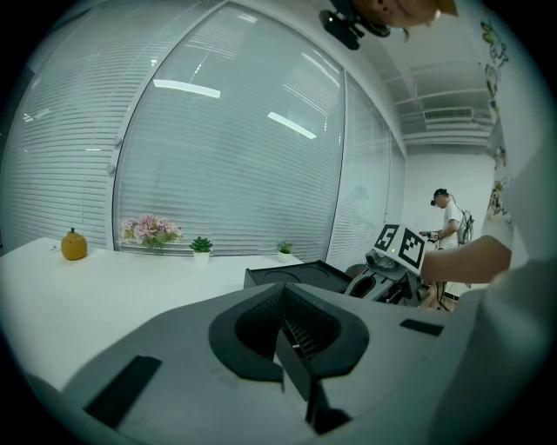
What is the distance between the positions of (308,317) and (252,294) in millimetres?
42

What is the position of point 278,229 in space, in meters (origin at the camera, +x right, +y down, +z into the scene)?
(-0.005, 0.045, 0.608)

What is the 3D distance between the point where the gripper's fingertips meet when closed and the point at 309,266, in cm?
29.2

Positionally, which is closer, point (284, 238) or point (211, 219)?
point (211, 219)

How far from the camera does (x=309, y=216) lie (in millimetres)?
692

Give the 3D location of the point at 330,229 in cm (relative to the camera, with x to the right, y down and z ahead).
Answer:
(32.2, 6.2, 79.4)

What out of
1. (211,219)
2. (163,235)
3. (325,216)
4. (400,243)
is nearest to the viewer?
(400,243)

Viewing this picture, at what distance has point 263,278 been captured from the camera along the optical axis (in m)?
0.277

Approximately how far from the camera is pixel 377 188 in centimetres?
104.5

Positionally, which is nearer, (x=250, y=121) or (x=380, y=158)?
(x=250, y=121)

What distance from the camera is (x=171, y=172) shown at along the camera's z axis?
14.19 inches

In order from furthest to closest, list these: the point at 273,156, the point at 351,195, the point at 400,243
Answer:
the point at 351,195 → the point at 273,156 → the point at 400,243

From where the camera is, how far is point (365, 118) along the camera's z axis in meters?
0.856

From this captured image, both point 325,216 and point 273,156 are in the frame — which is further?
point 325,216

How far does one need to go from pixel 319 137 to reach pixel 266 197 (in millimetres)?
473

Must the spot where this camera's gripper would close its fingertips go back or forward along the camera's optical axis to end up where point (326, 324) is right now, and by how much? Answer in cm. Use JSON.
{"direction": "back", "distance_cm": 4.9}

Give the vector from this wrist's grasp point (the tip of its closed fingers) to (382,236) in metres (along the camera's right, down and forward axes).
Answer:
(0.185, -0.022, 0.098)

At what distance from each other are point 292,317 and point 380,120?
1.839 metres

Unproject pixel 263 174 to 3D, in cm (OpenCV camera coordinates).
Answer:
(-6.6, -19.3, 53.0)

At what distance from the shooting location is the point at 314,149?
2.113 ft

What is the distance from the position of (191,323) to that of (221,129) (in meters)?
0.568

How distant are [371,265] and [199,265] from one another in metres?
0.471

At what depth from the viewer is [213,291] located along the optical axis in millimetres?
283

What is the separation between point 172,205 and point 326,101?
1.014 m

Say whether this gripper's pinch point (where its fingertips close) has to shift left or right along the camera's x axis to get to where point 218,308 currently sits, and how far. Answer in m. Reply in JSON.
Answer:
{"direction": "left", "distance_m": 0.043}

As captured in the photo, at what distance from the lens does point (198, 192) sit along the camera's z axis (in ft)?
1.380

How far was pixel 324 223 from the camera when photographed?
758 mm
